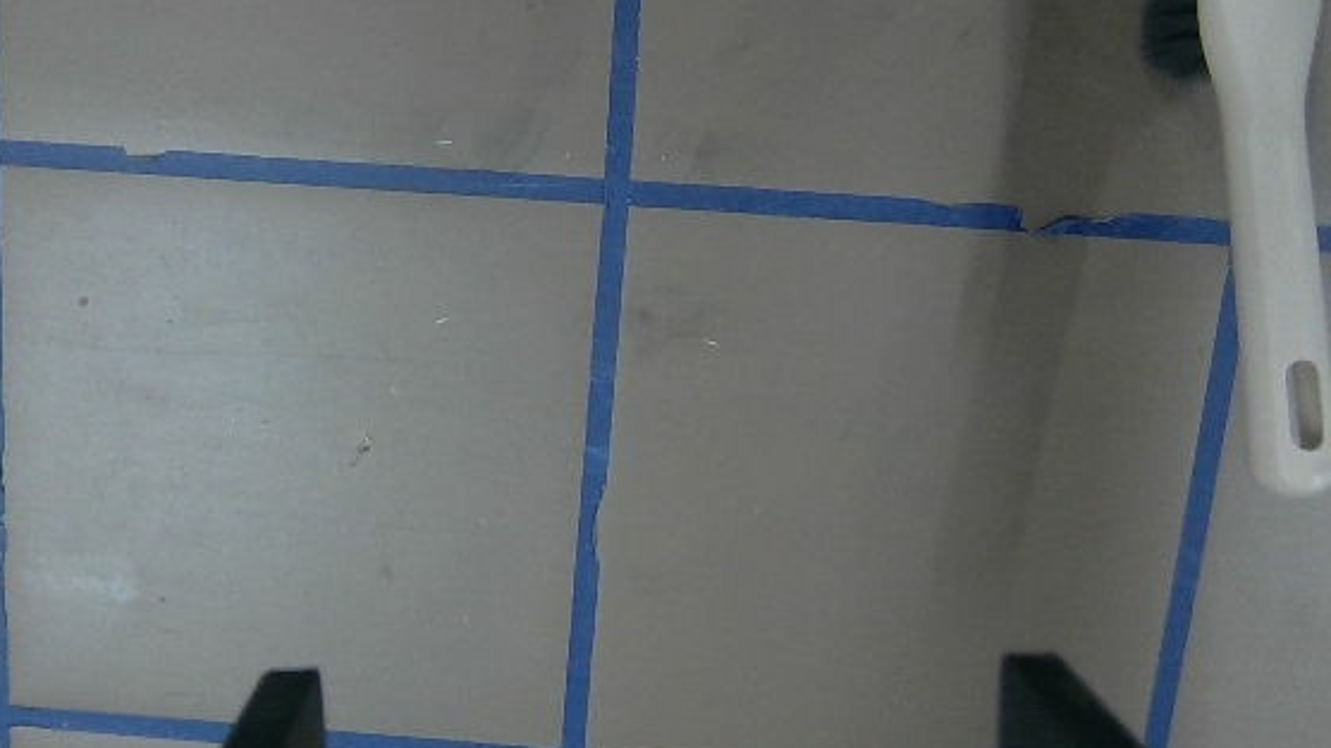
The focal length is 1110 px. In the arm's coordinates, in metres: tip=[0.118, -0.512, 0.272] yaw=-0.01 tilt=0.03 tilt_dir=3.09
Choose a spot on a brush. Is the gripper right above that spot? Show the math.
Brush: pixel (1265, 70)
Where the gripper would land: (628, 363)
Gap right in the picture ≈ 0.204 m
Gap up in the picture ≈ 0.101 m
Picture right, in the arm's axes = (cos(yaw), sin(yaw)) = (cos(-0.01), sin(-0.01)) = (1.000, -0.010)
Picture up, in the arm's axes = (-sin(yaw), cos(yaw)) = (0.010, 1.000)
Move = gap right × picture right + gap up × picture up = 0.204 × (1.000, -0.010) + 0.101 × (0.010, 1.000) = (0.205, 0.099) m
Goal = tip + move = (0.118, -0.512) + (0.205, 0.099) = (0.323, -0.413) m
Distance to move = √(0.205² + 0.099²) = 0.228 m
Lined up (within 0.02 m)? 0.228 ≥ 0.02, so no
